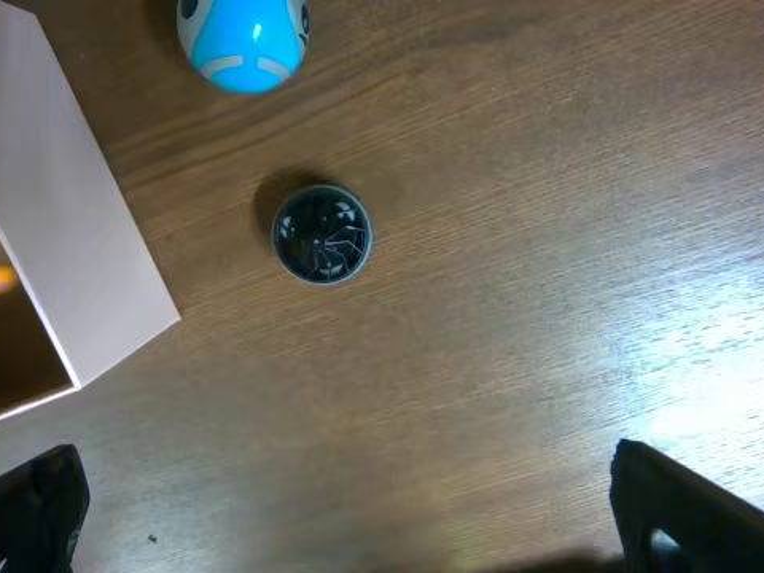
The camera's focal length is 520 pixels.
how far till the fingertips are even with the blue rounded toy
Answer in inches. Number only.
7
Does the direction the gripper faces take it within 2 in of the blue rounded toy?
no
